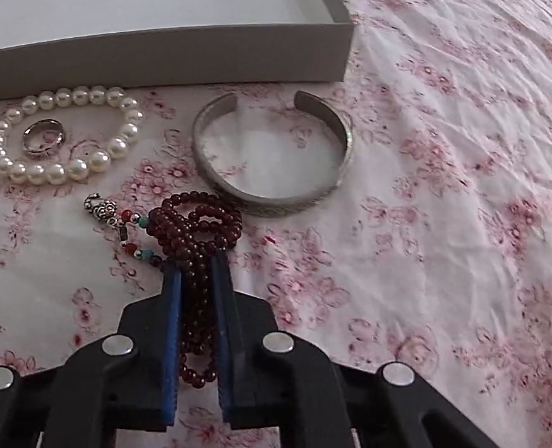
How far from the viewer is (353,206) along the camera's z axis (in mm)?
148

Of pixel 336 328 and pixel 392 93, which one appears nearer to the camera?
pixel 336 328

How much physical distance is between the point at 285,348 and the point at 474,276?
94 millimetres

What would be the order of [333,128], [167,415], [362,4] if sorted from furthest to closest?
[362,4]
[333,128]
[167,415]

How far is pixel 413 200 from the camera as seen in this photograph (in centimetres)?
15.2

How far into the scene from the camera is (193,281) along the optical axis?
4.57 inches

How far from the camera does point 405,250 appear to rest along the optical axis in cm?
14.0

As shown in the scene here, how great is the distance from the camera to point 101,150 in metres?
0.145

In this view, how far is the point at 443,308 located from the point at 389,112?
96mm

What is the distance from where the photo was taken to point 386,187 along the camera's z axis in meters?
0.155

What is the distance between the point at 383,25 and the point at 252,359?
0.223 m

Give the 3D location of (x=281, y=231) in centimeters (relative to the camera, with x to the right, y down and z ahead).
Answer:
(0.2, 0.3, 14.0)

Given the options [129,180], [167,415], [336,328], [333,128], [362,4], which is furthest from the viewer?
[362,4]

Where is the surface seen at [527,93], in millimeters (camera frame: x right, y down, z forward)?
(169, -75, 205)

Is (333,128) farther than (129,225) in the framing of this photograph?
Yes

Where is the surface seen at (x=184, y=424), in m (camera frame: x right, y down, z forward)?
(-0.024, 0.061, 0.103)

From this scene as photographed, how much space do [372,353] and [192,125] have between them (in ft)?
0.384

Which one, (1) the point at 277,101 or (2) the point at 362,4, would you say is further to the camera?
(2) the point at 362,4

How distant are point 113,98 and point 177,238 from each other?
0.084 meters

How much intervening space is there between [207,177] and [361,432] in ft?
0.342

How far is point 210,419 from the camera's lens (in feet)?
0.342

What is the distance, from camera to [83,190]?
140 millimetres

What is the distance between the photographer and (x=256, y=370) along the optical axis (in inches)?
3.07
